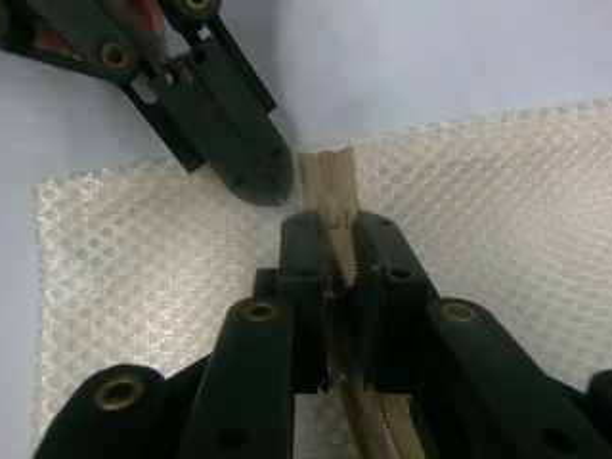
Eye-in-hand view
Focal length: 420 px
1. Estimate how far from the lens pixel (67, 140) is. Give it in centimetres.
12.8
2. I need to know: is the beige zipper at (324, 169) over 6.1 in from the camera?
no
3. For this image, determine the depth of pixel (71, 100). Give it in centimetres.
13.3
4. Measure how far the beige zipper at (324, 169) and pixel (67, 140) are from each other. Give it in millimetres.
84
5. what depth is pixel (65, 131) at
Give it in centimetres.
12.9
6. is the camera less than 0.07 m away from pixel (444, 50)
no
